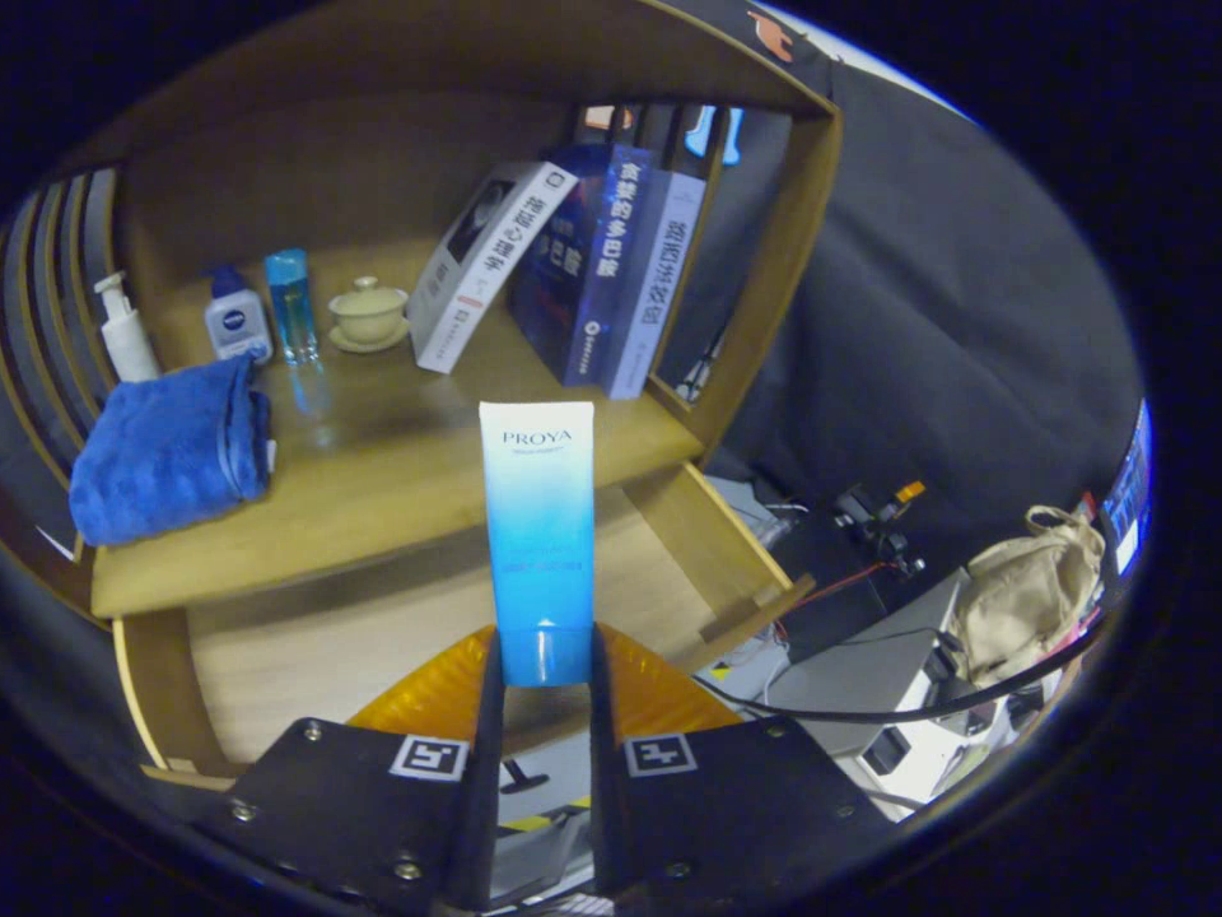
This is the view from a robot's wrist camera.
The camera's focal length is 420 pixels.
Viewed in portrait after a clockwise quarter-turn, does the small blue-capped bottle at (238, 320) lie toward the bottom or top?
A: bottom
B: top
B
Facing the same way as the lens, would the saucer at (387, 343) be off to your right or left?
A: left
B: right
A
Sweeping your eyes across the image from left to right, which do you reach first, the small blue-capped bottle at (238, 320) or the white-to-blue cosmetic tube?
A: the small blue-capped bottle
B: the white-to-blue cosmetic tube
A
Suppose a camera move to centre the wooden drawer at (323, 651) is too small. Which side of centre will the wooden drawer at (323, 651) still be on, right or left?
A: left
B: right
A
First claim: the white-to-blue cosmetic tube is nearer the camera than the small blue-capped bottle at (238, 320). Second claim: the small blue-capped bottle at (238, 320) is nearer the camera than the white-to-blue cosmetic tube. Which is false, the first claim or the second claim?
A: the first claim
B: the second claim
B
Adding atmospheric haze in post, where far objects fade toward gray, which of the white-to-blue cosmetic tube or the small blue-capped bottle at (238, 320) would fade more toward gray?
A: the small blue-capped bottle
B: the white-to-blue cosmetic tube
A
